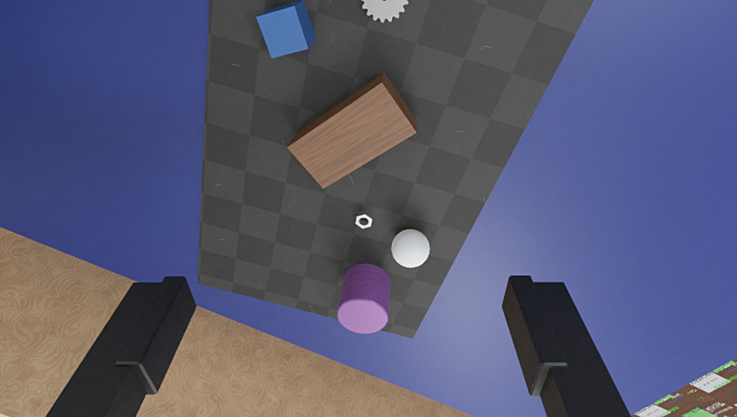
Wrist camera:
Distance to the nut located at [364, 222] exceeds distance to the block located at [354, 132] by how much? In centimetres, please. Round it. 8 centimetres
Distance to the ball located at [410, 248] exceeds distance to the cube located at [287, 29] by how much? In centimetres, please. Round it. 10 centimetres
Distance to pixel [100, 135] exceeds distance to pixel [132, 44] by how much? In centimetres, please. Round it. 6 centimetres
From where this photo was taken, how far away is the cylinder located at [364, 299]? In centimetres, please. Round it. 44 centimetres
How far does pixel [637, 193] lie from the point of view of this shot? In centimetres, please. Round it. 40 centimetres
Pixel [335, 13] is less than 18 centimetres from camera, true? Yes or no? no
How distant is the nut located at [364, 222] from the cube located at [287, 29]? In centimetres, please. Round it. 21 centimetres
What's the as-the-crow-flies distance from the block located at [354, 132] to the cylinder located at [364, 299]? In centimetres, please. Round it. 18 centimetres
